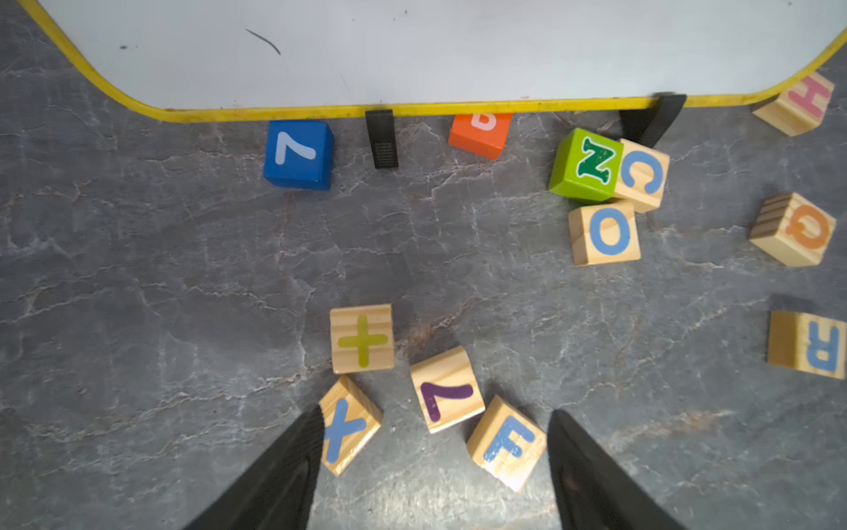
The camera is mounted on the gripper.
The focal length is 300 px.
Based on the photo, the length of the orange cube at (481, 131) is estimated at 1.2 inches.
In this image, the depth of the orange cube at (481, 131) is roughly 6.3 inches.
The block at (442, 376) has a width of 1.2 inches.
